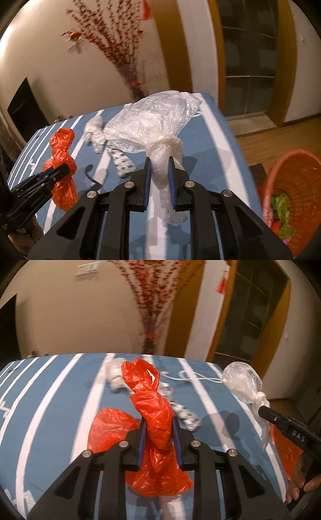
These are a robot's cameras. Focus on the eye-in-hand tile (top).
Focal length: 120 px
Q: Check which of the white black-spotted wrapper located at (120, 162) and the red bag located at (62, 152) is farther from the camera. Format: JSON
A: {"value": "white black-spotted wrapper"}
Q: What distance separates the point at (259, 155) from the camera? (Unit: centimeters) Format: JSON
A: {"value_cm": 89}
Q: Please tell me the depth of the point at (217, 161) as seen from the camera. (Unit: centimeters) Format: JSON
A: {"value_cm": 21}
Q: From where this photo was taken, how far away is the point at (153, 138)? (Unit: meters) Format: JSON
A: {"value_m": 0.13}
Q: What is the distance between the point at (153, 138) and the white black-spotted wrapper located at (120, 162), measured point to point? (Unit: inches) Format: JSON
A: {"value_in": 6}
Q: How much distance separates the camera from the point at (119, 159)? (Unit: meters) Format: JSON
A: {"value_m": 0.24}
